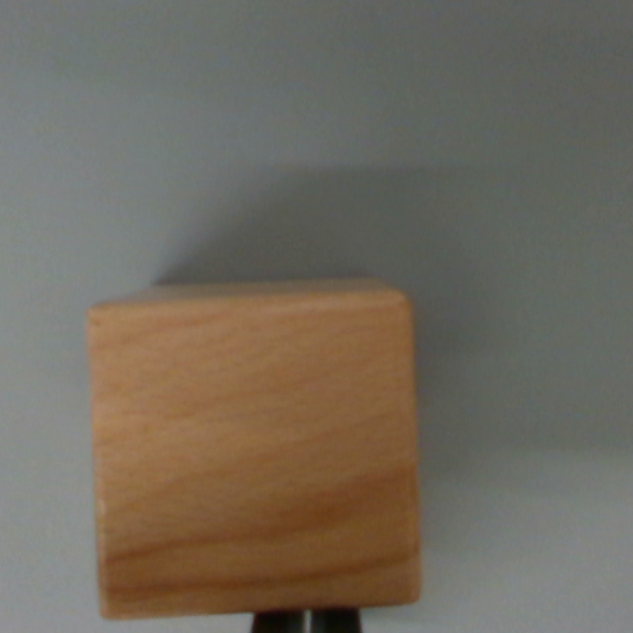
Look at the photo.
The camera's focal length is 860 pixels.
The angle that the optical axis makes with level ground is 83 degrees.
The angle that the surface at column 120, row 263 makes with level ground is 0 degrees.
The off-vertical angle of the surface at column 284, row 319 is 86 degrees.
